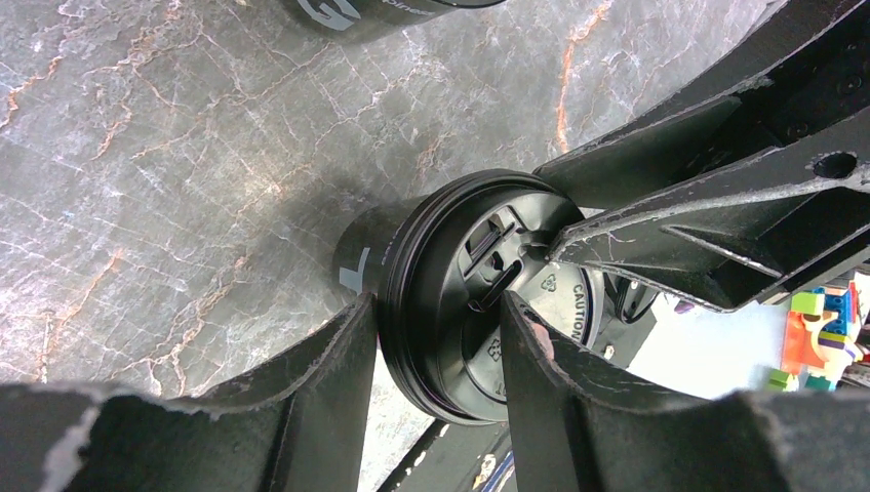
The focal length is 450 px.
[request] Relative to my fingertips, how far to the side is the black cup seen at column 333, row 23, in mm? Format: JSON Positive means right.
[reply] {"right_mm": -40}
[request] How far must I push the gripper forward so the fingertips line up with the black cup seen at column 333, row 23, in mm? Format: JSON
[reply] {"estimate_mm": 97}
